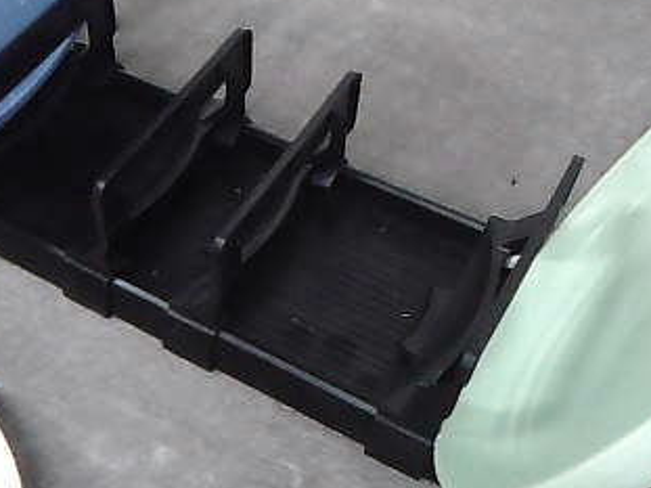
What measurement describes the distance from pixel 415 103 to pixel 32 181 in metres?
0.190

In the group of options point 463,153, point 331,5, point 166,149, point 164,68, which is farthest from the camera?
point 331,5

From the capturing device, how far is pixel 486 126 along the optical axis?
0.473 meters

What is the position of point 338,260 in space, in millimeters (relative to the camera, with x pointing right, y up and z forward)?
(5, -7, 406)

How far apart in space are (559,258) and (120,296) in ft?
0.580

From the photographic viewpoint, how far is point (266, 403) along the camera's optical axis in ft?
1.215

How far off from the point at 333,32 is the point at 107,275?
0.677ft

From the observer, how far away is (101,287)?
379 millimetres

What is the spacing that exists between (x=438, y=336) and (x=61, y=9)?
206 mm

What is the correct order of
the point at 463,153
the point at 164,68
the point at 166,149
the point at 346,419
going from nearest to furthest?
the point at 346,419 → the point at 166,149 → the point at 463,153 → the point at 164,68

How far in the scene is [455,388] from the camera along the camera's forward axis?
0.343 meters

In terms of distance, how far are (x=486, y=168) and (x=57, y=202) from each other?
0.651 feet

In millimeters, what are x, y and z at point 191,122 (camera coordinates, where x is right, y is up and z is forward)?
(-56, 51, 400)

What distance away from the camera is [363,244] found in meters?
0.413

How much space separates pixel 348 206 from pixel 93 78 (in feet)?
0.454

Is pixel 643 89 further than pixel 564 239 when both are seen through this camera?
Yes

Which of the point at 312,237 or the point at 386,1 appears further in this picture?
the point at 386,1

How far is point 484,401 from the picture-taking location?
33.9 centimetres

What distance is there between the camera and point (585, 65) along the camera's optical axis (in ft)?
1.648

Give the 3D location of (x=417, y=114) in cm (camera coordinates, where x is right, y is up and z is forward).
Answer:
(4.5, 6.3, 47.6)

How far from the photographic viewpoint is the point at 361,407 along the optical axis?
348 mm

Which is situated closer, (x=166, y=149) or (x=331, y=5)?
(x=166, y=149)

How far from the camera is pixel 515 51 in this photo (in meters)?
0.507
